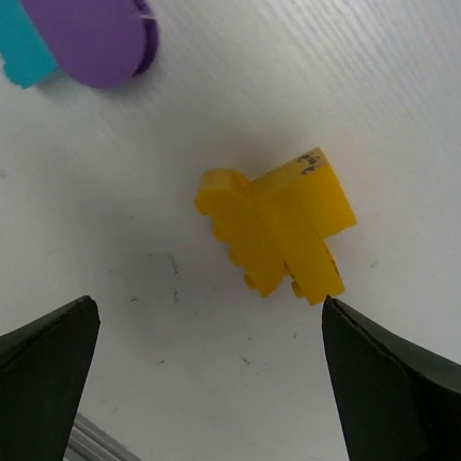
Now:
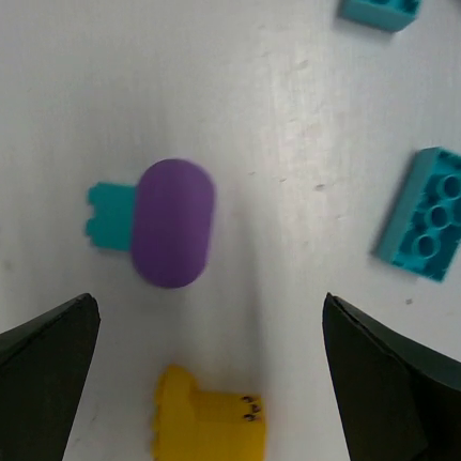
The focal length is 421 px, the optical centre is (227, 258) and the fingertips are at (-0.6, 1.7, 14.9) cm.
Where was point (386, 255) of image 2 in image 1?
out of view
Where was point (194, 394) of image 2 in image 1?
[245, 186]
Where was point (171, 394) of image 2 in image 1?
[210, 192]
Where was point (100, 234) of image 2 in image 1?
[23, 73]
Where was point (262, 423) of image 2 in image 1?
[328, 168]
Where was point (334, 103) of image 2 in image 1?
out of view
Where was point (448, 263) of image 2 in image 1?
out of view
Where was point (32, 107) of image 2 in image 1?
out of view
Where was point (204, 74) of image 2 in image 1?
out of view
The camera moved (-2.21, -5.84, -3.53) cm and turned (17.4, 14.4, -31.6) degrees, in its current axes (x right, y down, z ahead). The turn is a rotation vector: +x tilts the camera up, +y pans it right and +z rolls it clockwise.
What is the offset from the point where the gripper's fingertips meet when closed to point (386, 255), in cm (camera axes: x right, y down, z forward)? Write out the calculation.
Same point in image 1: out of view, so can't triangulate
Depth ≈ 22.4 cm
Right of the camera = (x − centre x) × depth ÷ focal length = (386 − 227) × 22.4 ÷ 421 = 8.5 cm
Down from the camera = (y − centre y) × depth ÷ focal length = (255 − 258) × 22.4 ÷ 421 = -0.2 cm
Offset = (right, down, depth) − fingertips = (8.5, -0.2, 22.4) − (-0.6, 1.7, 14.9) = (9.1, -1.9, 7.5) cm
Between the fingers? no
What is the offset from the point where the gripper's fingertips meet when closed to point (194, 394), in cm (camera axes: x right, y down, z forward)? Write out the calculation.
Same point in image 1: (245, 186)
Lens distortion: small
Corrected for the turn = (245, 186) rotated by (-17.4, -14.4, 31.6) degrees = (143, 300)
Parallax in y = 300 − 394 = -94 px
Pixels from centre = 300 − 258 = 42 px
Depth = (focal length × move down − pixels from centre × move ahead) ÷ parallax = (421 × (-5.84) − 42 × (-3.53)) ÷ (-94) = (-2458.64 − (-148.26)) ÷ (-94) = -2310.38 ÷ (-94) = 24.6 cm
Right of the camera = (x − centre x) × depth ÷ focal length = (194 − 227) × 24.6 ÷ 421 = -1.9 cm
Down from the camera = (y − centre y) × depth ÷ focal length = (394 − 258) × 24.6 ÷ 421 = 7.9 cm
Offset = (right, down, depth) − fingertips = (-1.9, 7.9, 24.6) − (-0.6, 1.7, 14.9) = (-1.3, 6.2, 9.7) cm
Between the fingers? no
